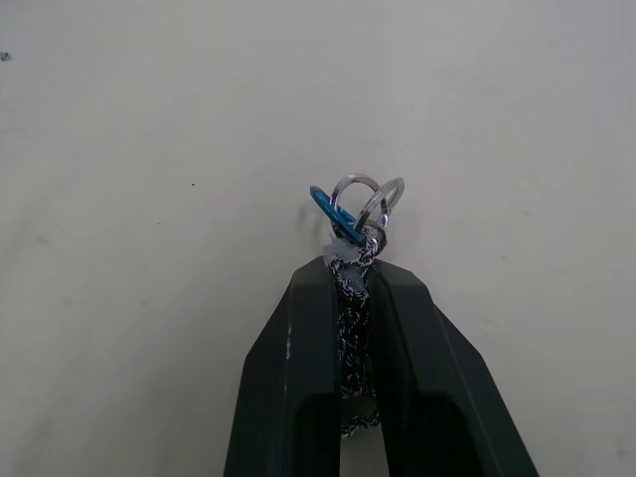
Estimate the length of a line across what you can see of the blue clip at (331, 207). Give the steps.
Real size ≈ 2.1 cm
Edges: (311, 186), (364, 242)
Apparent size = sqrt((364 - 311)^2 + (242 - 186)^2) = 77 px
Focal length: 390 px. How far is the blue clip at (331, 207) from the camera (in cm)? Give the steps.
Distance = focal length * real size / apparent size = 390 * 2.1 / 77 = 10.6 cm
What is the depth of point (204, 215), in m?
0.11
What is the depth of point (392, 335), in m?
0.07
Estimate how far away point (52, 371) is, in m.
0.09
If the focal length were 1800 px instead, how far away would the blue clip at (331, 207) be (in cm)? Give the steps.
Distance = focal length * real size / apparent size = 1800 * 2.1 / 77 = 49.1 cm
